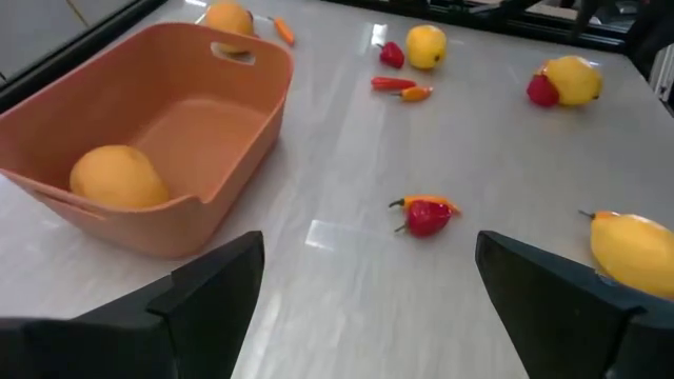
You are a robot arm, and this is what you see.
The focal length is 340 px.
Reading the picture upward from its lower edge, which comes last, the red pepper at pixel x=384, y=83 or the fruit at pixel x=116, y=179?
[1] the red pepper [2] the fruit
1

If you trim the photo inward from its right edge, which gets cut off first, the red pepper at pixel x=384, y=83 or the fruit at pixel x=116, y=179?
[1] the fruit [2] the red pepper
2

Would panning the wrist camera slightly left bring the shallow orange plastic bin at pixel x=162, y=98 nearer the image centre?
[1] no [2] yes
2

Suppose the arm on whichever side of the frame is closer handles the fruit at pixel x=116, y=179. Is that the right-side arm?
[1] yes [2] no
2

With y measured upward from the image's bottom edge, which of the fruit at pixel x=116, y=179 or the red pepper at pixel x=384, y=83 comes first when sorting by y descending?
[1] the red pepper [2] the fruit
1

